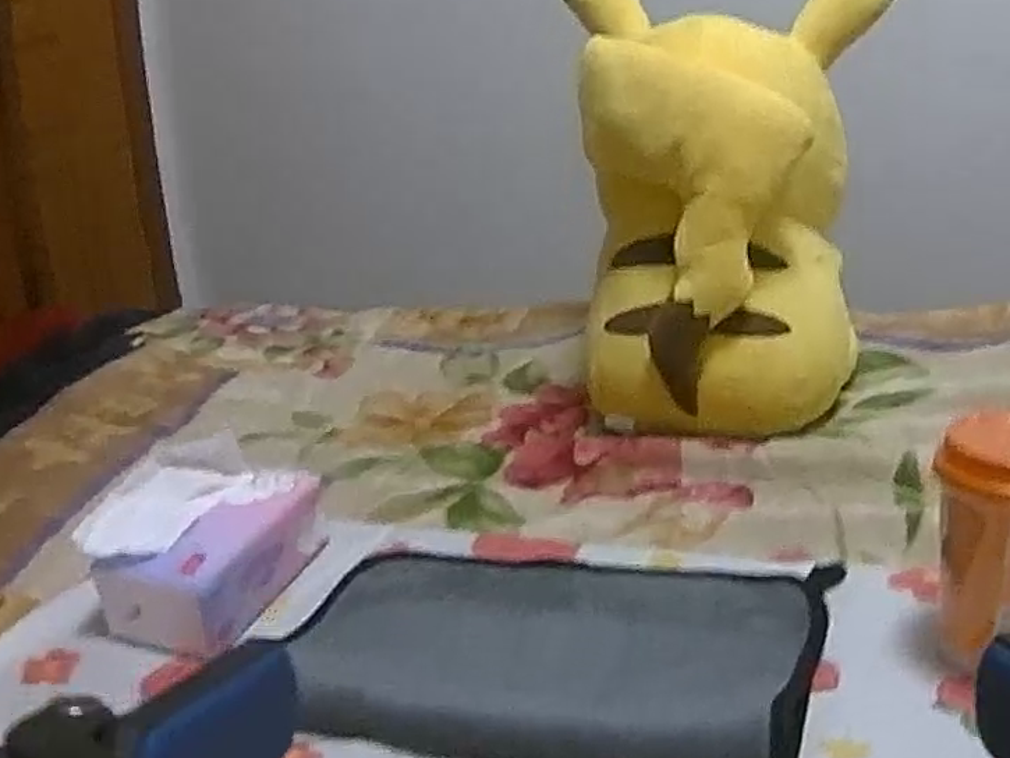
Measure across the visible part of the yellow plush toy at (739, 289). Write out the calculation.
Actual size ≈ 35.8 cm
Endpoints: (732, 19), (744, 435)
Size in the image = sqrt((744 - 732)^2 + (435 - 19)^2) = 416 px
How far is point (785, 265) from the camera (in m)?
0.879
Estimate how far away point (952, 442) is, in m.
0.511
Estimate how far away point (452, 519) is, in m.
0.784
